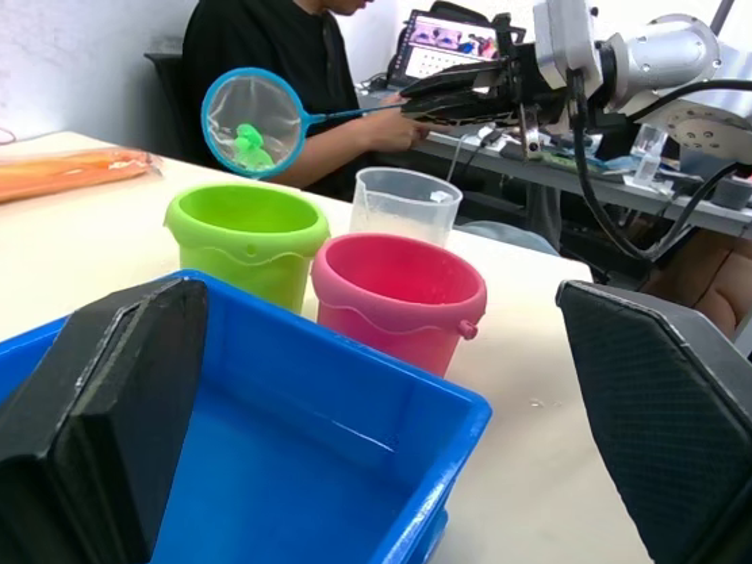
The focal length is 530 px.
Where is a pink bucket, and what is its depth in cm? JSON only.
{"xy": [396, 318], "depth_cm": 29.6}
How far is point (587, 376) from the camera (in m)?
0.090
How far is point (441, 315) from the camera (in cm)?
30.2
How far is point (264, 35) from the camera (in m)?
0.962
